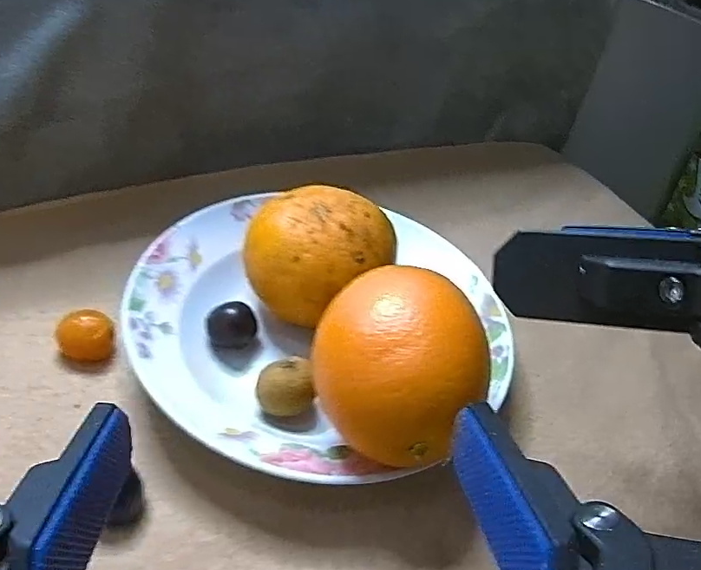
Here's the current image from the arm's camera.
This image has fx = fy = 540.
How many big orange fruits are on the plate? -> Two
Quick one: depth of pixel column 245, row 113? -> 30.7cm
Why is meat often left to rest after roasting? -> Resting lets the juices settle back into the meat so it stays moist when cut.
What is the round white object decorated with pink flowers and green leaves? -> It is a plate.
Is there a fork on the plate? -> No, there's no fork.
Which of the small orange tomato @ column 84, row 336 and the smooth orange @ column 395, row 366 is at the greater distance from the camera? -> The small orange tomato
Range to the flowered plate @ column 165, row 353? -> 21.1cm
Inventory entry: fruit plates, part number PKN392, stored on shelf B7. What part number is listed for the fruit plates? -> PKN392
